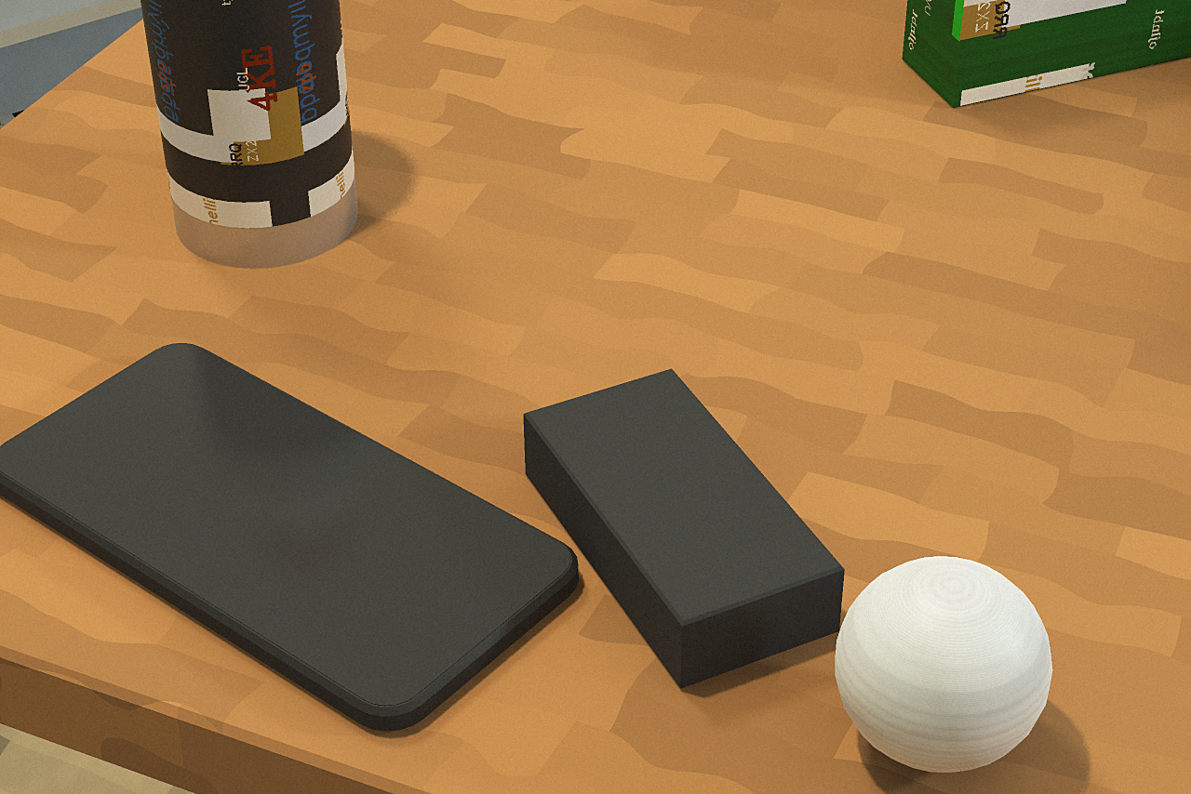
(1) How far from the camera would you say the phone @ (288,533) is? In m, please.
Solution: 0.547
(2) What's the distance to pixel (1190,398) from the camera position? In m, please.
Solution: 0.602
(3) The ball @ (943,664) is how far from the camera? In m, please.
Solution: 0.460
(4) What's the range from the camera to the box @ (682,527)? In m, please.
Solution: 0.526
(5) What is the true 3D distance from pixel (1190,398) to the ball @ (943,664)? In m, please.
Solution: 0.179
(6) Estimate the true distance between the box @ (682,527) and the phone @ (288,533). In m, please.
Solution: 0.103
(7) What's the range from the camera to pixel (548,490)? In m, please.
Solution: 0.562
